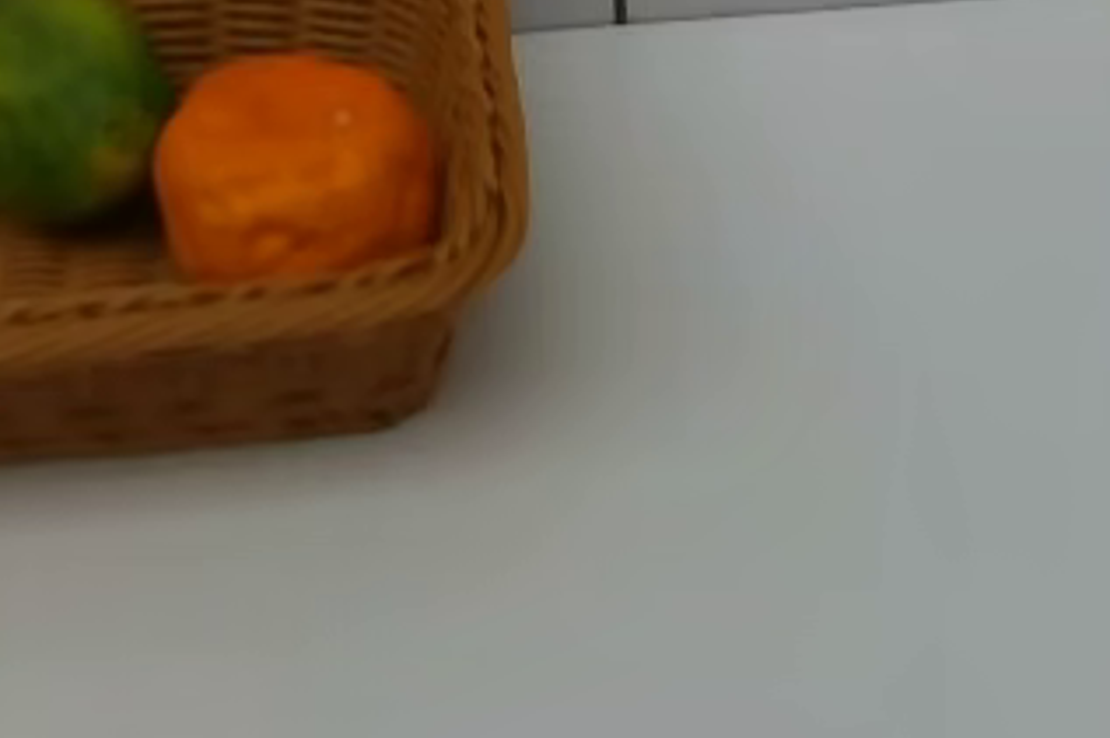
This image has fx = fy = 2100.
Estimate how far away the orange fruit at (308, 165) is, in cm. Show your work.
True size ≈ 7.0 cm
Edge pixels: (155, 175), (435, 157)
Size in the image = √((435 - 155)² + (175 - 157)²) = 281 px
Depth = focal length · true size / size in the image = 2100 · 7.0 / 281 = 52.3 cm
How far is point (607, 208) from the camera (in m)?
0.60
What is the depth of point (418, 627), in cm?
49.7
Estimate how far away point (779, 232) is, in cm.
59.0
